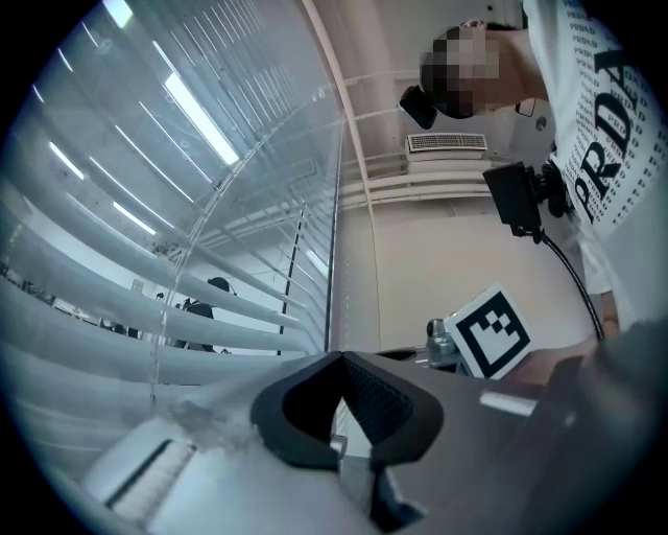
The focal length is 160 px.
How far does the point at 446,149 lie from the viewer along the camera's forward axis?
3.738 feet

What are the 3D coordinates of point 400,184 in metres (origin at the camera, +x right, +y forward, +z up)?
(0.629, 1.397, 0.831)

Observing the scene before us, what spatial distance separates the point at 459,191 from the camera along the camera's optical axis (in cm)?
134.1

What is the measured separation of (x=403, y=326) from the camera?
1.343 meters

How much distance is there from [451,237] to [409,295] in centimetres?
81.7

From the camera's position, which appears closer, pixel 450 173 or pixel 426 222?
pixel 450 173

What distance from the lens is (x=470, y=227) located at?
4.808 feet

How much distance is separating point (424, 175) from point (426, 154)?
216mm

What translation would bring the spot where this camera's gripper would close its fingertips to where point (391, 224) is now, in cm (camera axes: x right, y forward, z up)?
(63.7, 164.5, 56.8)

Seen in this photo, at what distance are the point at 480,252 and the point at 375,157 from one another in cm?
152.0

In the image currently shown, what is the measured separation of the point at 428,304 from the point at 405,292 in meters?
0.249

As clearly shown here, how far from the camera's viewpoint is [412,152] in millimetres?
1218

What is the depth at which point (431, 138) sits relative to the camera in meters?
1.084

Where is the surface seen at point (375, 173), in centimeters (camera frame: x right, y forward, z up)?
(42.5, 157.2, 104.4)

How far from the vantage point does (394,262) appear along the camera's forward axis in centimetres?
158.5

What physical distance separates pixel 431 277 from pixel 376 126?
162.0cm

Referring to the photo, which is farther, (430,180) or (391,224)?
(391,224)

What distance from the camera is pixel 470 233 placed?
1.442 meters

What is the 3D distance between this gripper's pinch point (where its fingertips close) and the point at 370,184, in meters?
1.529

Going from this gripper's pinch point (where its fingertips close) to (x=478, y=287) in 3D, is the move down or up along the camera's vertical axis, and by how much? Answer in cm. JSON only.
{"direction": "down", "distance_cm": 14.4}

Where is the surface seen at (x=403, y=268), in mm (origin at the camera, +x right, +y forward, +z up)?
(678, 1536, 0)

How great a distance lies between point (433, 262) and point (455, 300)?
43.0cm

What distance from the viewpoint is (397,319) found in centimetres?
138.3
